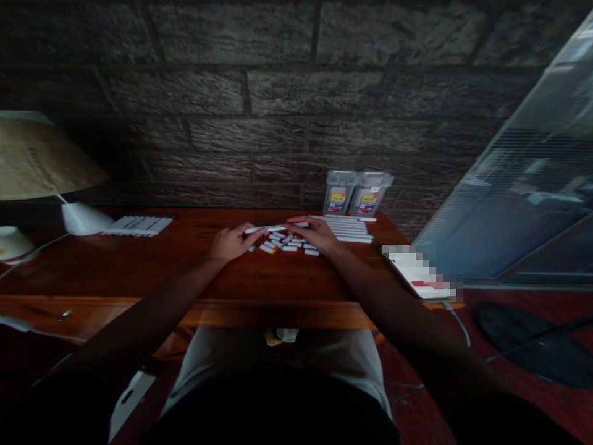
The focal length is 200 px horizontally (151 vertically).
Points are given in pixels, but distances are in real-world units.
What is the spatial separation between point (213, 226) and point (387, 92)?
0.583m

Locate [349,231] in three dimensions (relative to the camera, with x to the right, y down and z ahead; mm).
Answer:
(135, 31, 521)

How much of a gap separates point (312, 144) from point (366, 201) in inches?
9.78

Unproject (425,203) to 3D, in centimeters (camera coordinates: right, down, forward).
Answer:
(41.7, -8.0, 66.9)

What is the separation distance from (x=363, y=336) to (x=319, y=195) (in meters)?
0.494

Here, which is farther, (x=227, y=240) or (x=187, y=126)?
(x=187, y=126)

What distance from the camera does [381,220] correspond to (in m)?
0.601

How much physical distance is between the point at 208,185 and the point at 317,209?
0.362 meters

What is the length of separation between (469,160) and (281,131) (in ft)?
1.685

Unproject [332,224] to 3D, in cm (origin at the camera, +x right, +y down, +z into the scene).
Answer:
(9.9, 0.7, 55.7)

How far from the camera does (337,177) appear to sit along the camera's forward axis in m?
0.517

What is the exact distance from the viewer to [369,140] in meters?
0.516

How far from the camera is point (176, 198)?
2.041 feet

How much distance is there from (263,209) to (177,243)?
0.984 feet

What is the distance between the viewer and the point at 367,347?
42.5cm

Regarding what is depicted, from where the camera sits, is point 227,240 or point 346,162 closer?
point 227,240

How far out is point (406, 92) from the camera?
447mm

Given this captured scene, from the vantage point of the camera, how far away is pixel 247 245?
40.9 centimetres

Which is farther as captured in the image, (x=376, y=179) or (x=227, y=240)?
(x=376, y=179)

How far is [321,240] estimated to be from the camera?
0.395 meters

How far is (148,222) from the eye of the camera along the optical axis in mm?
510
